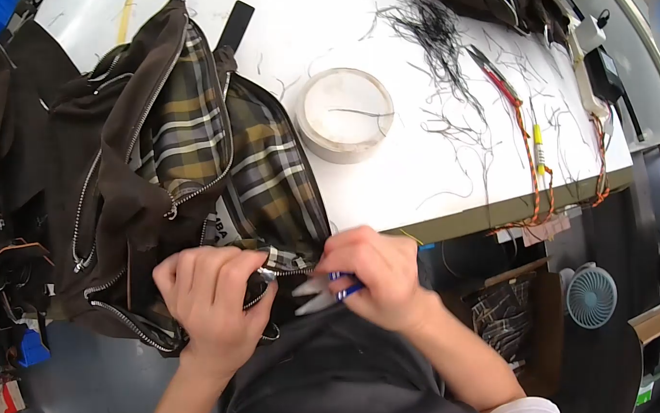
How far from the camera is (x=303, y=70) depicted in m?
0.315

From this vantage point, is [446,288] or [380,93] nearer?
[380,93]

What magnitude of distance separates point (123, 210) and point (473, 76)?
1.257 feet

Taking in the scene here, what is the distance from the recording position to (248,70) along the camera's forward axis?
1.025ft

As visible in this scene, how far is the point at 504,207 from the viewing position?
0.291 m

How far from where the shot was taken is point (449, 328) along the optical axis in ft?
0.830

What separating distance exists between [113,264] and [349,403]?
0.256 meters

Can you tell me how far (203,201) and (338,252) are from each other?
107mm

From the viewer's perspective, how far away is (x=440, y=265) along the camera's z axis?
961 mm

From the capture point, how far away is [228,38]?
0.253m

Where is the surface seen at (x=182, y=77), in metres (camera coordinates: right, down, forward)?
(-0.141, -0.130, 0.247)

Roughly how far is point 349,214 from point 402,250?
0.084 metres

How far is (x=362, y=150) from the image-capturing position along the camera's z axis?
262 mm

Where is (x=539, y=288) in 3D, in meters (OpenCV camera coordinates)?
(0.650, 0.236, 0.721)

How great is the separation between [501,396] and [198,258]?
0.331 m

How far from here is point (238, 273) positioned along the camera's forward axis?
0.181 meters

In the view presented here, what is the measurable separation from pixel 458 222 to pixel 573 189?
0.634 ft

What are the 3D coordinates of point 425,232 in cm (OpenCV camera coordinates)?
(9.8, 2.5, 29.2)

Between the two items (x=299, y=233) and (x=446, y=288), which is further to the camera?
(x=446, y=288)

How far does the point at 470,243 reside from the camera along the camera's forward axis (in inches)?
37.19
